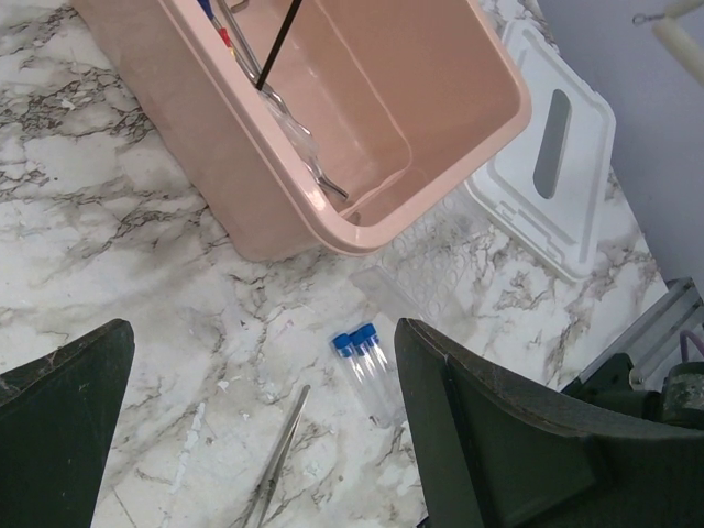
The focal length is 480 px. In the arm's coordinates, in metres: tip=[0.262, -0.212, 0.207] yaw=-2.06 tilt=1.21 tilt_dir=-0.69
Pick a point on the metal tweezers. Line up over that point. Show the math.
Metal tweezers: pixel (263, 499)
Where the gripper would land: (144, 372)
Error right in the picture ≈ 0.088 m
Error up in the picture ≈ -0.085 m
Picture right, in the arm's axes = (cos(yaw), sin(yaw)) = (cos(-2.06), sin(-2.06)) = (-0.470, -0.883)
Picture up, in the arm's axes = (-sin(yaw), cos(yaw)) = (0.883, -0.470)
Move = error right × picture right + error up × picture up = 0.088 × (-0.470, -0.883) + (-0.085) × (0.883, -0.470) = (-0.116, -0.038) m
Target = tip + move = (0.262, -0.212) + (-0.116, -0.038) = (0.146, -0.250) m
Length of the move = √((-0.116)² + (-0.038)²) = 0.122 m
Lined up before moving (within 0.02 m)? 0.122 ≥ 0.02, so no
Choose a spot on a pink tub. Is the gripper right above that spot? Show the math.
Pink tub: pixel (393, 77)
Where the gripper would land: (144, 372)
Error right in the picture ≈ 0.164 m
Error up in the picture ≈ 0.235 m
Picture right, in the arm's axes = (cos(yaw), sin(yaw)) = (cos(-2.06), sin(-2.06)) = (-0.470, -0.883)
Picture up, in the arm's axes = (-sin(yaw), cos(yaw)) = (0.883, -0.470)
Move = error right × picture right + error up × picture up = 0.164 × (-0.470, -0.883) + 0.235 × (0.883, -0.470) = (0.130, -0.255) m
Target = tip + move = (0.262, -0.212) + (0.130, -0.255) = (0.392, -0.467) m
Length of the move = √(0.130² + (-0.255)²) = 0.286 m
Lined up (within 0.02 m)? 0.286 ≥ 0.02, so no
